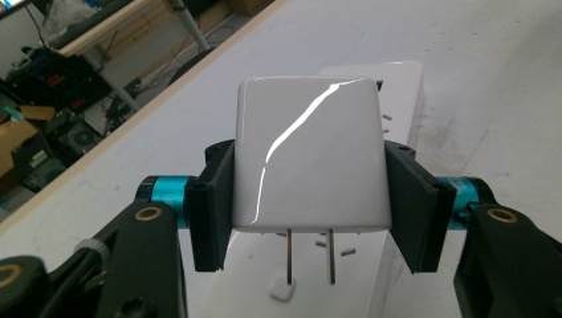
### Does reaching the glossy white plug-in charger block at (310, 188) with the camera take a longer move than reaching the power strip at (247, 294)? Format: JSON
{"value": "no"}

### Which of the glossy white plug-in charger block at (310, 188) or the power strip could the wrist camera touch with a shorter straight move? Format: JSON
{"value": "the glossy white plug-in charger block"}

